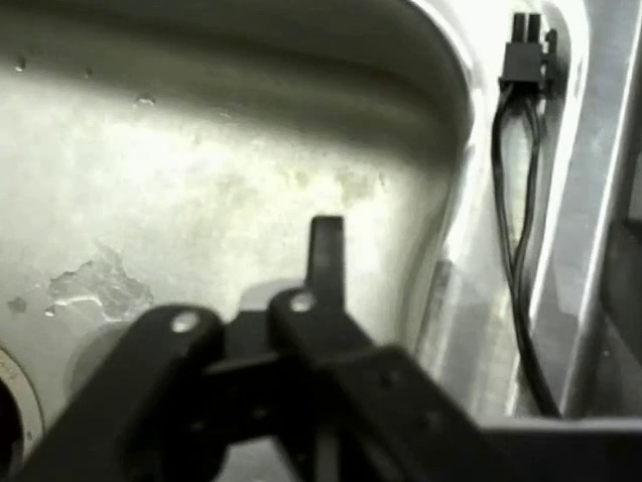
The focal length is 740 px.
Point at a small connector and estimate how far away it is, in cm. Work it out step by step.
Location: (532, 67)
Edge pixels: (529, 89), (538, 14)
Size in the image = sqrt((538 - 529)^2 + (89 - 14)^2) = 76 px
Actual size ≈ 2.3 cm
Distance from the camera = focal length * actual size / size in the image = 740 * 2.3 / 76 = 22.4 cm
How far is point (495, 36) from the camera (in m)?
0.221
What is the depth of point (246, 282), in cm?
36.4
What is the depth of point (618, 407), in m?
0.207
